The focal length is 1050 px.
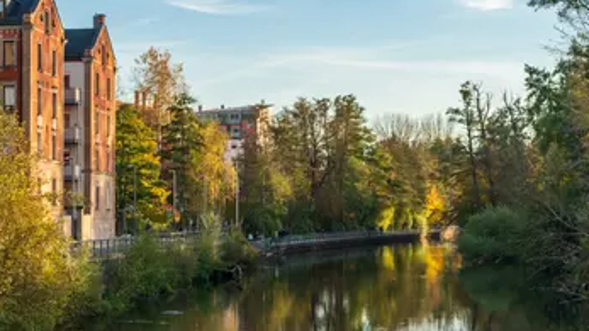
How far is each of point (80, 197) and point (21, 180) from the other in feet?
46.1

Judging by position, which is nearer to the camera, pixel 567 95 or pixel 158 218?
pixel 567 95

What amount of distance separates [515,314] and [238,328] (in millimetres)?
13499

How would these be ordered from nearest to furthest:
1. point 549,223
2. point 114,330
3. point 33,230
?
point 33,230
point 114,330
point 549,223

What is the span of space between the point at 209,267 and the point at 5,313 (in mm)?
36616

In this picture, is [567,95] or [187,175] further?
[187,175]

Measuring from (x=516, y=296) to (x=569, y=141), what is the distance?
29.7ft

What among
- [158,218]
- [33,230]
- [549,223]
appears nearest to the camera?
[33,230]

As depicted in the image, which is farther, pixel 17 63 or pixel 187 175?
pixel 187 175

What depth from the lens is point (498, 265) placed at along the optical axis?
78190mm

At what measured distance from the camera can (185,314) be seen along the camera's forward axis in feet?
158

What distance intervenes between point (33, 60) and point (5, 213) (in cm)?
2600

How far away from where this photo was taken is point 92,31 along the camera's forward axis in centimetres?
6455

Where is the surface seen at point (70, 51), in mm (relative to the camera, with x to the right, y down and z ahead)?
(-13693, -6959, 63045)

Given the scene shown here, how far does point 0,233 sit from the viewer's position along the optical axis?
27705mm

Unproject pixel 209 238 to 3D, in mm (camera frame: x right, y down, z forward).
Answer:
(-5058, 4349, 62205)

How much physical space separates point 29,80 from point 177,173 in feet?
89.2

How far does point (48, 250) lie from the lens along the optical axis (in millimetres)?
30658

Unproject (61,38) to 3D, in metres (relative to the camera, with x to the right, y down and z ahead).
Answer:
(-13.01, -7.13, 57.67)

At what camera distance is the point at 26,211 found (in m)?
29.1

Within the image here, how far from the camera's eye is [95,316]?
43.2 metres

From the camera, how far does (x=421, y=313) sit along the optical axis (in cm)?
5138

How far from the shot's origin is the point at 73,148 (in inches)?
2447
